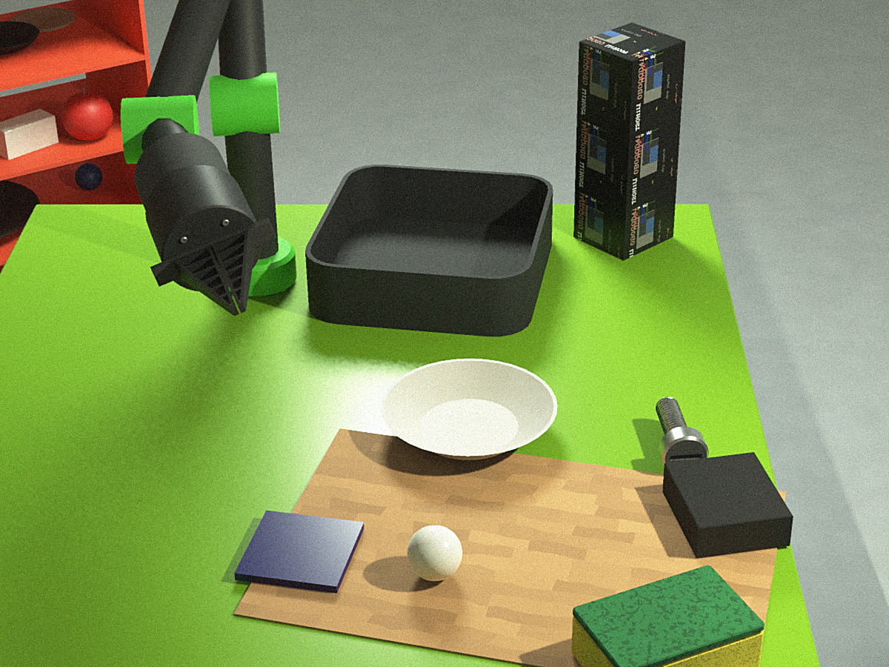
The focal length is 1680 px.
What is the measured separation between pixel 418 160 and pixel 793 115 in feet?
2.649

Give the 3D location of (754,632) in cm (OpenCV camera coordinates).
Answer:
(20.9, 20.1, 113.3)

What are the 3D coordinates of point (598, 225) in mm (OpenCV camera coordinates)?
(153, -107, 1673)

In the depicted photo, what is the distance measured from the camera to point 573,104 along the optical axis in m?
3.584

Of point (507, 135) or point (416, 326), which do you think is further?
point (507, 135)

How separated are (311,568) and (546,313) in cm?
43.0

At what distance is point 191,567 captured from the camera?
1.262m

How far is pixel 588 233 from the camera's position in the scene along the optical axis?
1688 mm

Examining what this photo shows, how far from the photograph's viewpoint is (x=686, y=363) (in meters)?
1.499

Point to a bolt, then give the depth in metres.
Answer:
(678, 434), 1.335 metres

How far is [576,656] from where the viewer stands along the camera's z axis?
116.3 centimetres

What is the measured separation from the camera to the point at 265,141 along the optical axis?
1.550 meters

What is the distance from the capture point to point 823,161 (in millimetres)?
3320

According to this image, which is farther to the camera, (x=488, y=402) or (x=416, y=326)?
(x=416, y=326)

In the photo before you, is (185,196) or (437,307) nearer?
(185,196)

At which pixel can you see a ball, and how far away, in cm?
(434,553), 121.7 cm

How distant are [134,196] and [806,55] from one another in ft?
5.912

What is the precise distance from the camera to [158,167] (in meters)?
1.328

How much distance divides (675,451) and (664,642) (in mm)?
246
